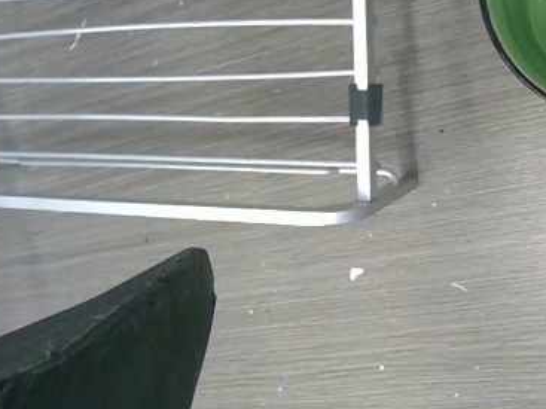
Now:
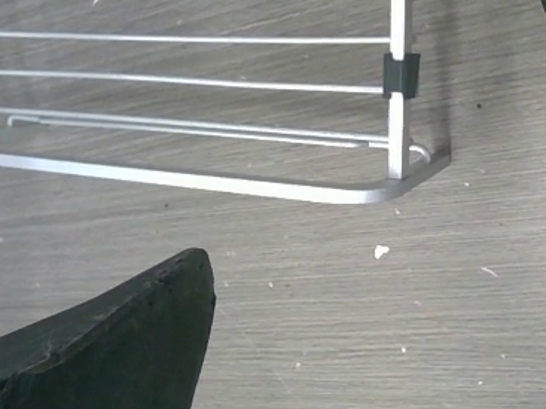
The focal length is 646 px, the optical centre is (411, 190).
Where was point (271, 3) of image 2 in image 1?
[242, 43]
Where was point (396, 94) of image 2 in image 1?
[362, 122]
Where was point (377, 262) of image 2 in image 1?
[352, 284]
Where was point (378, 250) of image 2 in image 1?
[353, 272]
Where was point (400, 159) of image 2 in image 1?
[369, 183]
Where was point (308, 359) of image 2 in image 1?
[290, 382]
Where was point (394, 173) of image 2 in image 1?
[364, 195]
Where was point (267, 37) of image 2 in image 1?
[239, 75]
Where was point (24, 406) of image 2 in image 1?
on the gripper
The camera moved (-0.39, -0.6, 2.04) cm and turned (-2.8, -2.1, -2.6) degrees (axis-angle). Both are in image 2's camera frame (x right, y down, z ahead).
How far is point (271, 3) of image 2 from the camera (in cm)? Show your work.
Match in image 1: (242, 43)
Lens distortion: small
Without the rotation = (242, 43) rotated by (2.8, 2.1, 2.6) degrees = (273, 4)
Parallax in x = 273 - 271 = 2 px, too small to triangulate
Estimated depth ≈ 36.7 cm
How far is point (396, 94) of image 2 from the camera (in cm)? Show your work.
Match in image 1: (362, 122)
Lens distortion: small
Without the rotation = (362, 122) rotated by (2.8, 2.1, 2.6) degrees = (389, 88)
Parallax in x = 389 - 396 = -7 px, too small to triangulate
Estimated depth ≈ 27.6 cm
